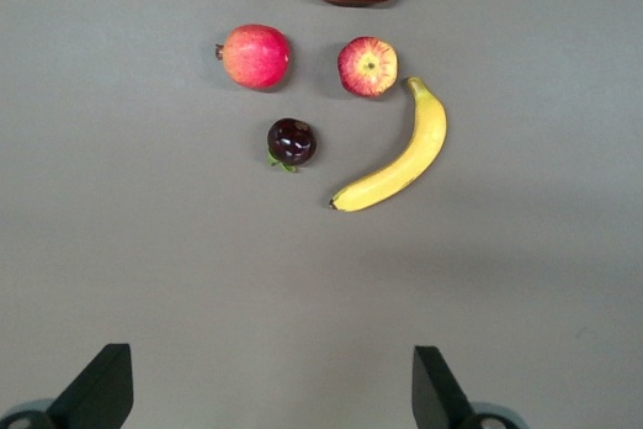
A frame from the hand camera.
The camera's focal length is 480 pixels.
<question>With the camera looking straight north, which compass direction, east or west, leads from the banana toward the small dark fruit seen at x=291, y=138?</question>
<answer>West</answer>
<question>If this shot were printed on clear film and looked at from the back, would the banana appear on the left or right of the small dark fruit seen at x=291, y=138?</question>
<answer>Left</answer>
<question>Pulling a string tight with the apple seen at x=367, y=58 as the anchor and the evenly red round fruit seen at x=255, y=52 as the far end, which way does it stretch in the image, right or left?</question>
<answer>Left</answer>
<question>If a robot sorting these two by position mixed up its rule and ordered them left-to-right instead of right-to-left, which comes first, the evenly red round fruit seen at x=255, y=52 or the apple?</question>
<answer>The evenly red round fruit</answer>
